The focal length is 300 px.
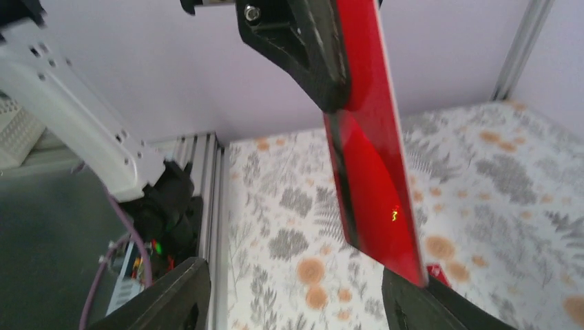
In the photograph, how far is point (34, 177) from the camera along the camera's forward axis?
63.5cm

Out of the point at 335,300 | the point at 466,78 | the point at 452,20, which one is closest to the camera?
the point at 335,300

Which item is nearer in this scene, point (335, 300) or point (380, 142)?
point (380, 142)

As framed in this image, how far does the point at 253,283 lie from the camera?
42.1cm

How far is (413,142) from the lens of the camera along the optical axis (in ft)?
2.06

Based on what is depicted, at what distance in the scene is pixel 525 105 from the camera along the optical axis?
2.295 feet

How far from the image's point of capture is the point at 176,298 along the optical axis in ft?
0.21

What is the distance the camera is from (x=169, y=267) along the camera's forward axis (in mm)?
427

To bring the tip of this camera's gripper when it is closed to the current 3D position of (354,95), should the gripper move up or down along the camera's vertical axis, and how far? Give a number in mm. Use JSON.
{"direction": "up", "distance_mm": 54}

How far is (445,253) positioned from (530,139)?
37.1 centimetres

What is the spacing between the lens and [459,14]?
608 mm

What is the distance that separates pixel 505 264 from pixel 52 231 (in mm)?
731

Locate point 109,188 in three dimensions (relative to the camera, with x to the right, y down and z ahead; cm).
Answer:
(-21.9, 2.5, 35.1)

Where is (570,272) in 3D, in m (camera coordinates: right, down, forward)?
(0.374, 0.142, 0.395)

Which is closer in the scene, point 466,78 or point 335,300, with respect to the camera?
point 335,300

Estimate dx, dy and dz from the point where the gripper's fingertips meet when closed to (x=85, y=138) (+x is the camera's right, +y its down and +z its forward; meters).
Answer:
(-0.223, -0.065, 0.215)

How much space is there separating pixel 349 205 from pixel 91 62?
0.66 m

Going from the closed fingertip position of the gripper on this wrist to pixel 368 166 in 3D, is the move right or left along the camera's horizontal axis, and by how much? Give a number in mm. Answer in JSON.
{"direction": "right", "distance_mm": 19}

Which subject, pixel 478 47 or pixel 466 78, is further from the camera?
pixel 466 78

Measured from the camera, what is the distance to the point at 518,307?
36.7cm

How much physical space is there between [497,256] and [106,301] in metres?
0.56

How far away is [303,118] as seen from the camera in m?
0.72

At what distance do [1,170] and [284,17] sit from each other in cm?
85.4

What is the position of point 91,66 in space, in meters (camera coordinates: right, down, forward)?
(-0.393, -0.198, 0.570)

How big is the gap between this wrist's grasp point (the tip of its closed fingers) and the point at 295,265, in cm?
35.8

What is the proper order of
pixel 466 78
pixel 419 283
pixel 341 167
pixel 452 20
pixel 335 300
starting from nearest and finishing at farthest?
pixel 419 283 → pixel 341 167 → pixel 335 300 → pixel 452 20 → pixel 466 78

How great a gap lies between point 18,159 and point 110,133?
0.56 metres
